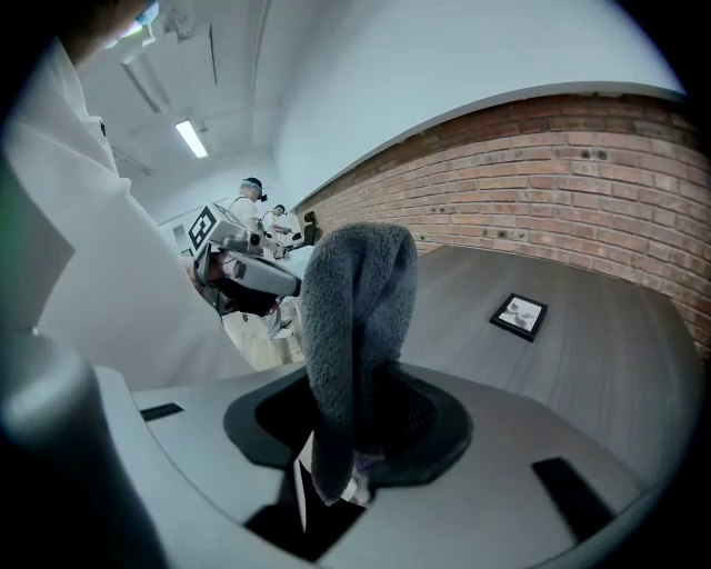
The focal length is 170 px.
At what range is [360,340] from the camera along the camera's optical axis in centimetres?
8.1

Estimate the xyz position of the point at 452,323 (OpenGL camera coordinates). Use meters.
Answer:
(0.255, -0.108, -0.399)

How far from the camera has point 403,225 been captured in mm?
1247

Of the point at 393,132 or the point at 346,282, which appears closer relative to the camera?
the point at 346,282

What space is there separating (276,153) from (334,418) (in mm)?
4606

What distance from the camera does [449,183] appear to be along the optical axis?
2.634 ft

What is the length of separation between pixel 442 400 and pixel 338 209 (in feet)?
7.341

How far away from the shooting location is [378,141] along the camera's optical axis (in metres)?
0.930

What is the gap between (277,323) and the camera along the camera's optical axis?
6.476 ft

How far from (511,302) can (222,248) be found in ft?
2.182

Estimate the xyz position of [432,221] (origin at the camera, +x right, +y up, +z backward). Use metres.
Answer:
(0.506, 0.403, -1.012)

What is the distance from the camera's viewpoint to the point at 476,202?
722mm

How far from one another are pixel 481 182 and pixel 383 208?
32.27 inches

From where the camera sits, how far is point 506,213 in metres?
0.613

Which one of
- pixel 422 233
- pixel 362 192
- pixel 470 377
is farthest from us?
pixel 362 192

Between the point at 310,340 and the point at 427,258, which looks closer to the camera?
the point at 310,340

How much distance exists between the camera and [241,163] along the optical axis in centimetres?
287.7

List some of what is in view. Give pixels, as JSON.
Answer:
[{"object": "grey cloth", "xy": [356, 311]}]
